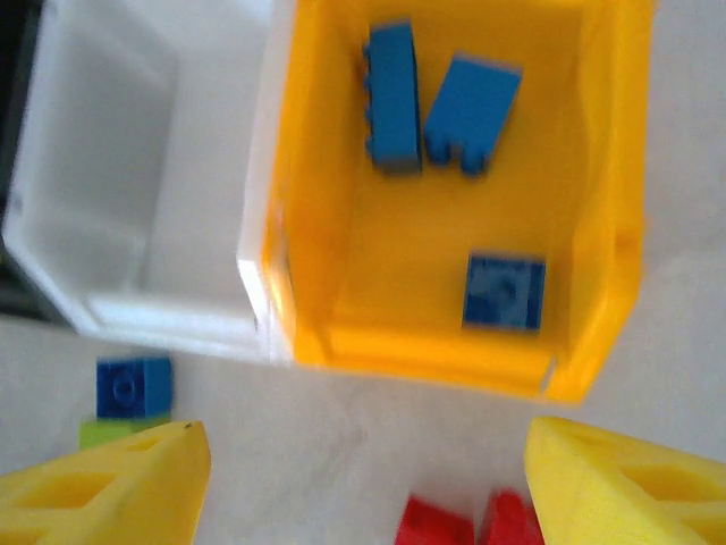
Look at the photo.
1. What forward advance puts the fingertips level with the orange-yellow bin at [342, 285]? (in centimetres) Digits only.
13.0
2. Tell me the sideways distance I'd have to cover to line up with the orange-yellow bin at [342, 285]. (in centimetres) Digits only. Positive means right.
-1.0
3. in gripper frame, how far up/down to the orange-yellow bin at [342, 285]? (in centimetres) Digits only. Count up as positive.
-3.1
